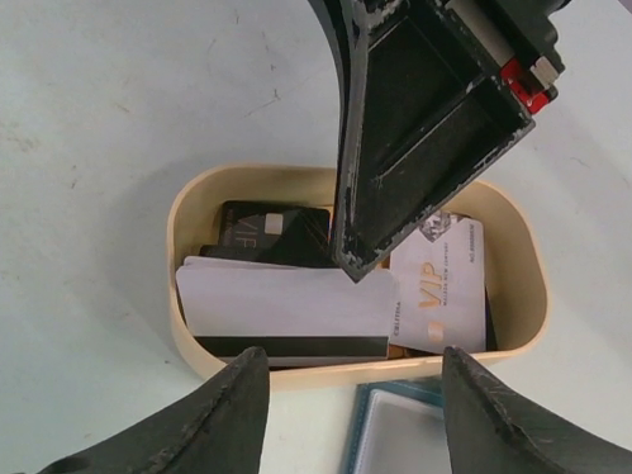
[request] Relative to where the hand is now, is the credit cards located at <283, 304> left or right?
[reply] My answer: left.
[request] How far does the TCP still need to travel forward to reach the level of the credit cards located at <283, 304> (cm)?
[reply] Roughly 6.6 centimetres ahead of the tips.
